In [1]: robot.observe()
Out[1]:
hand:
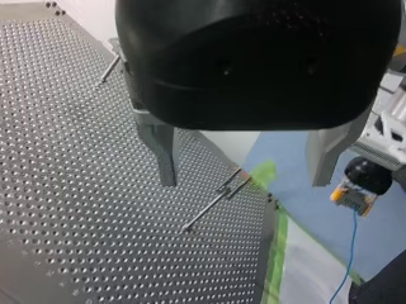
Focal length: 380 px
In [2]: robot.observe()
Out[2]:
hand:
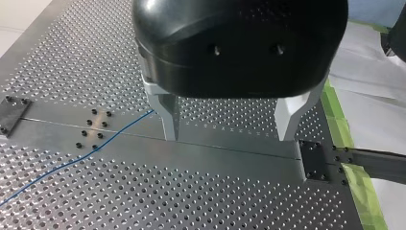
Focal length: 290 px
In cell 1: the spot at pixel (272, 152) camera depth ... 136 centimeters
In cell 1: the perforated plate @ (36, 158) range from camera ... 60 centimeters
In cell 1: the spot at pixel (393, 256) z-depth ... 128 centimeters
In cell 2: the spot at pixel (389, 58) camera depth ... 101 centimeters
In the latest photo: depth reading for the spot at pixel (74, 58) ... 73 centimeters
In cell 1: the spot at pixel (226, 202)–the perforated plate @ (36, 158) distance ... 45 centimeters
